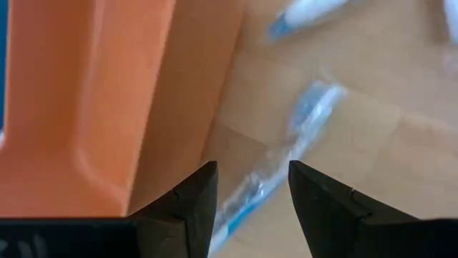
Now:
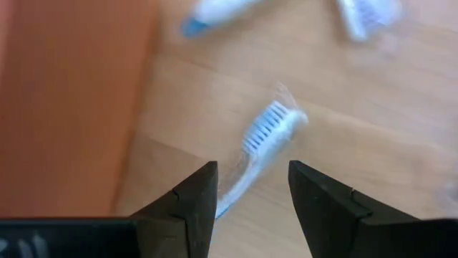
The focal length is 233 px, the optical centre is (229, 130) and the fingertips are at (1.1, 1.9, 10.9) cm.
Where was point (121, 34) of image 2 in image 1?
[214, 38]
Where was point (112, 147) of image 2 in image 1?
[195, 133]
